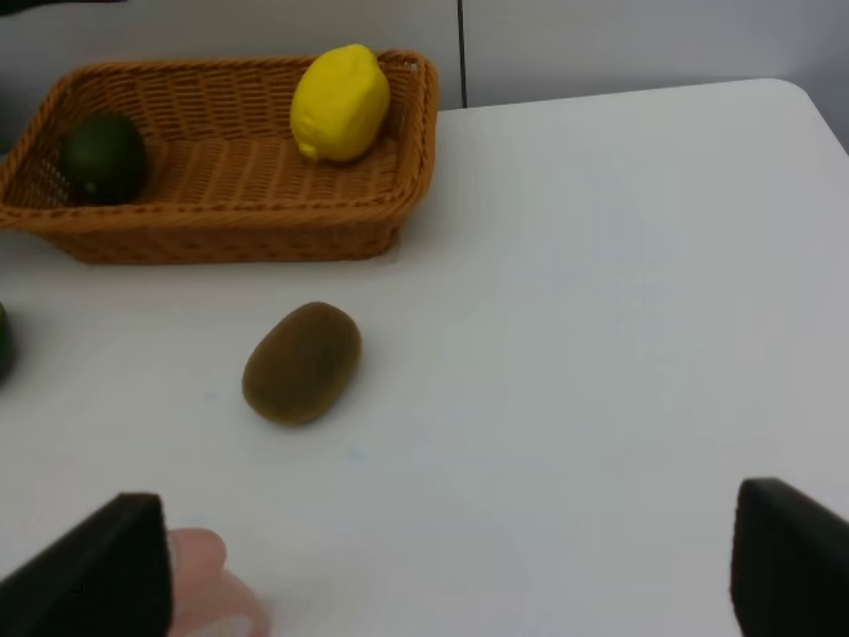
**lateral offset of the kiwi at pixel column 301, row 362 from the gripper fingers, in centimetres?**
left 6.4

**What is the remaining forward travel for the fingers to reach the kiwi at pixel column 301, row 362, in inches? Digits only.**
12.3

